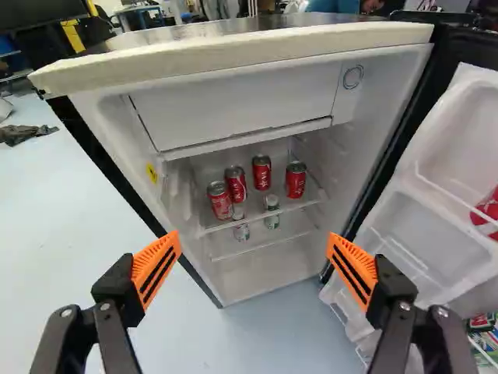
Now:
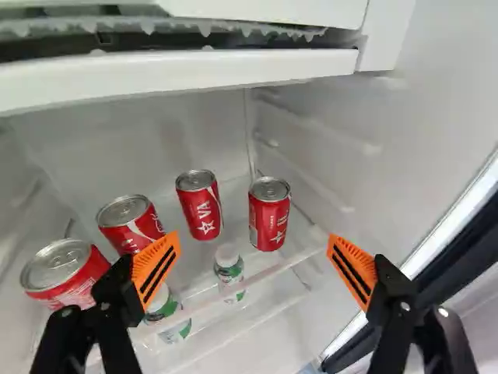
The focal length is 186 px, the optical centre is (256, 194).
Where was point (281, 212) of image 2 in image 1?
[301, 178]
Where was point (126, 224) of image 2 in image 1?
[235, 178]
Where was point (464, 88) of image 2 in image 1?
[367, 136]
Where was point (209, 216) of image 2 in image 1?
[265, 178]
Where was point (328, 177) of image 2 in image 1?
[328, 163]
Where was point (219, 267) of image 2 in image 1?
[267, 206]
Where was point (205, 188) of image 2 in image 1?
[266, 164]
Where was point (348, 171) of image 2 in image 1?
[336, 161]
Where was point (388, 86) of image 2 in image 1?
[348, 128]
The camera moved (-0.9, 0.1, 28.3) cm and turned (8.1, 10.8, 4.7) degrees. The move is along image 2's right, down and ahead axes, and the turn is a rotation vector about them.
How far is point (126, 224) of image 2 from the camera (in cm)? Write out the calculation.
Same point in image 1: (235, 178)
Lens distortion: small
Corrected for the turn = (235, 178) rotated by (-8.1, -10.8, -4.7) degrees = (198, 208)
Disparity in x = 198 − 126 = 72 px
Pixels from centre = 198 − 256 = -58 px
Depth = (focal length × move right − pixels from centre × move ahead) ÷ disparity = (186 × (-0.9) − (-58) × 28.3) ÷ 72 = (-167.4 − (-1641.4)) ÷ 72 = 1474 ÷ 72 = 20.5 cm
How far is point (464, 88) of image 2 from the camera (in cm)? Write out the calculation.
Same point in image 1: (367, 136)
Lens distortion: too large to triangulate
Depth by eye ≈ 12.3 cm
